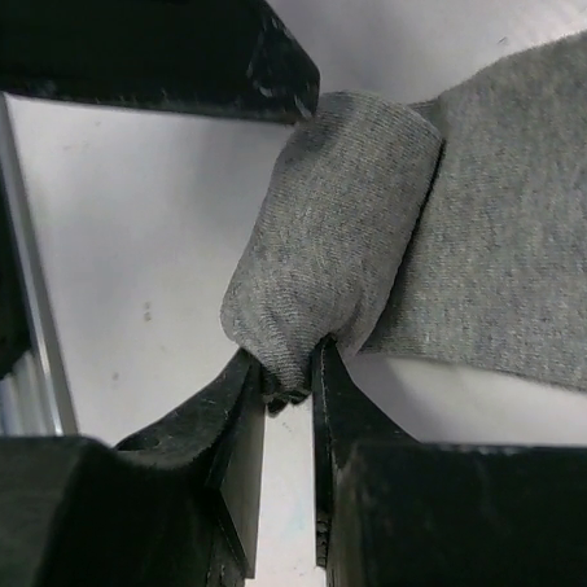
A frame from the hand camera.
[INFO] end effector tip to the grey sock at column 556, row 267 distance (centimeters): 7.4
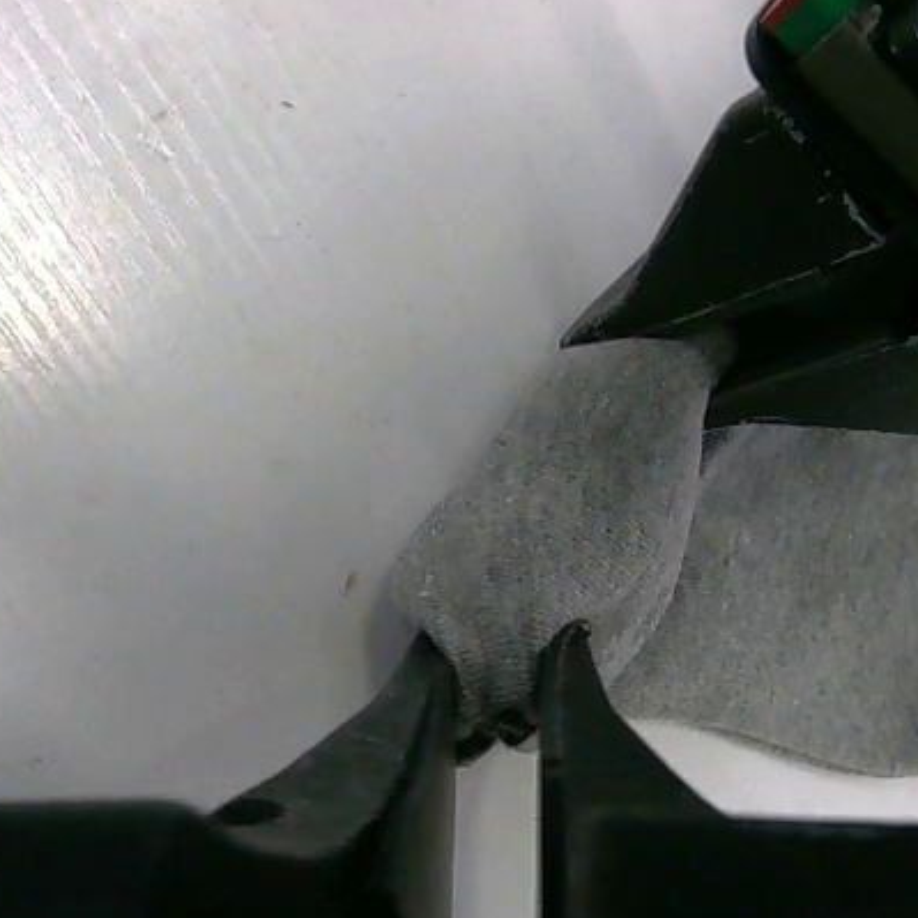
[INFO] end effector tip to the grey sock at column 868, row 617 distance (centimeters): 10.6
